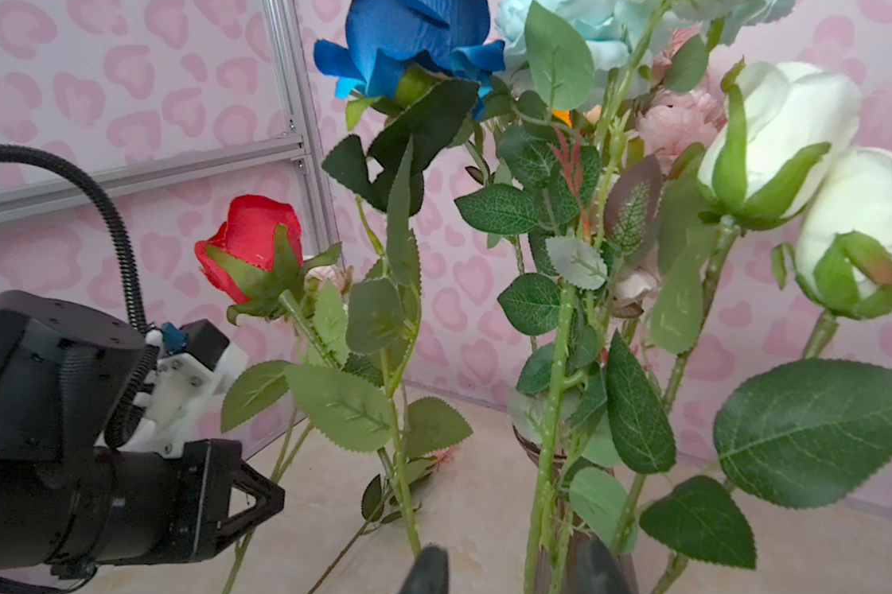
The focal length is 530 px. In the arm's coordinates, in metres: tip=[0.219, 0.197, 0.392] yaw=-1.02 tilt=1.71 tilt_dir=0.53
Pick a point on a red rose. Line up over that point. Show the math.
Red rose: pixel (245, 238)
Where the gripper would land: below the image
Error right in the image ≈ -0.141 m
Error up in the image ≈ 0.215 m
Image right, in the arm's axes = (cos(yaw), sin(yaw)) = (cos(-1.02), sin(-1.02)) = (0.523, -0.852)
Image up, in the arm's axes = (-sin(yaw), cos(yaw)) = (0.852, 0.523)
Move = error right × image right + error up × image up = -0.141 × (0.523, -0.852) + 0.215 × (0.852, 0.523) = (0.109, 0.233) m
Goal = tip + move = (0.219, 0.197) + (0.109, 0.233) = (0.328, 0.430) m
Length of the move = √(0.109² + 0.233²) = 0.257 m
Lined up to begin with (within 0.02 m)? 0.257 ≥ 0.02, so no
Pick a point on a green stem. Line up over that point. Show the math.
Green stem: pixel (569, 291)
Where the gripper would land: below the image
Error right in the image ≈ 0.030 m
Error up in the image ≈ 0.153 m
Image right, in the arm's axes = (cos(yaw), sin(yaw)) = (cos(-1.02), sin(-1.02)) = (0.523, -0.852)
Image up, in the arm's axes = (-sin(yaw), cos(yaw)) = (0.852, 0.523)
Move = error right × image right + error up × image up = 0.030 × (0.523, -0.852) + 0.153 × (0.852, 0.523) = (0.146, 0.054) m
Goal = tip + move = (0.219, 0.197) + (0.146, 0.054) = (0.365, 0.251) m
Length of the move = √(0.146² + 0.054²) = 0.156 m
Lined up to begin with (within 0.02 m)? 0.156 ≥ 0.02, so no
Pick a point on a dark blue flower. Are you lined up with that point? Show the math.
Dark blue flower: pixel (420, 19)
Where the gripper would land: below the image
Error right in the image ≈ -0.019 m
Error up in the image ≈ 0.136 m
Image right, in the arm's axes = (cos(yaw), sin(yaw)) = (cos(-1.02), sin(-1.02)) = (0.523, -0.852)
Image up, in the arm's axes = (-sin(yaw), cos(yaw)) = (0.852, 0.523)
Move = error right × image right + error up × image up = -0.019 × (0.523, -0.852) + 0.136 × (0.852, 0.523) = (0.106, 0.087) m
Goal = tip + move = (0.219, 0.197) + (0.106, 0.087) = (0.325, 0.284) m
Length of the move = √(0.106² + 0.087²) = 0.137 m
Lined up (within 0.02 m)? 0.137 ≥ 0.02, so no
